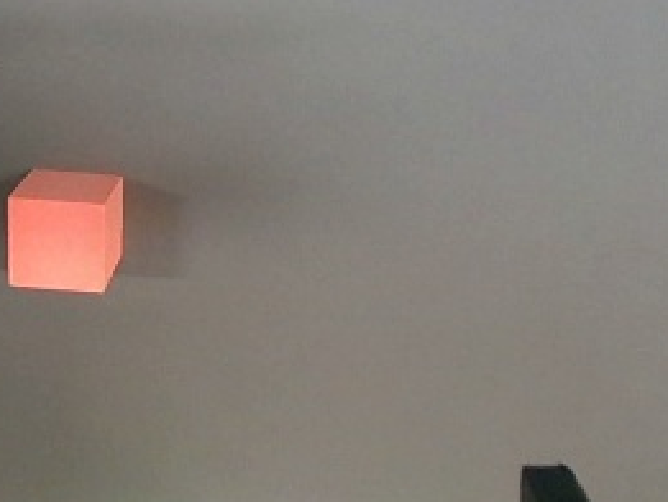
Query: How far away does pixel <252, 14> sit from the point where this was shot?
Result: 620 millimeters
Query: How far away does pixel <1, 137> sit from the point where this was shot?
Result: 655 millimeters
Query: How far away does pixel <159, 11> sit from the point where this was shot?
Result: 621 millimeters
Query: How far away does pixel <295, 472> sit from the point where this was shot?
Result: 749 millimeters
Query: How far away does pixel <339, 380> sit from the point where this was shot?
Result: 720 millimeters
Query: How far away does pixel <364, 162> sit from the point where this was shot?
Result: 658 millimeters
